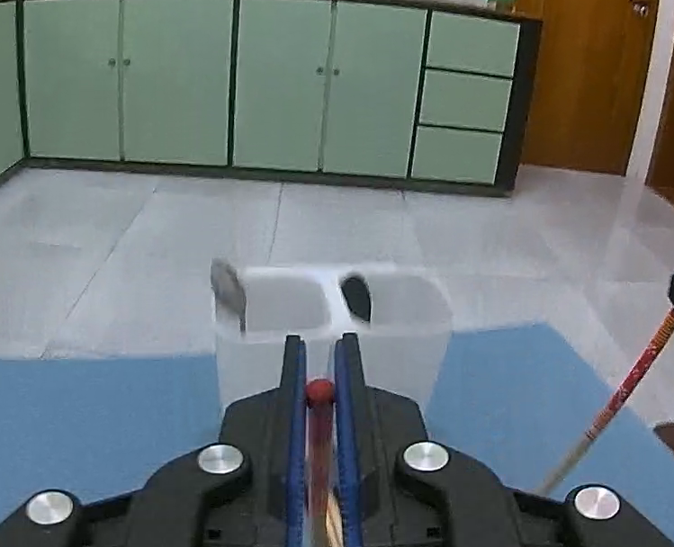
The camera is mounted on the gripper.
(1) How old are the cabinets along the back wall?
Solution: I can't tell the cabinets' age from a photo.
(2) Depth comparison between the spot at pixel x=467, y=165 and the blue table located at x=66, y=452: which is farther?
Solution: The spot at pixel x=467, y=165.
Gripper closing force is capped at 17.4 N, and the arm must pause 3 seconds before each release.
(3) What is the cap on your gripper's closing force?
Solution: 17.4 N
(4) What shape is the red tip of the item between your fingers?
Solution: Round, like a small ball
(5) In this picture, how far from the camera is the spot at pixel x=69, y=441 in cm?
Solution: About 36 centimeters.
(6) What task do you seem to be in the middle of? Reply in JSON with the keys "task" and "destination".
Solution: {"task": "putting a held utensil-like item into a holder", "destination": "white two-compartment container"}
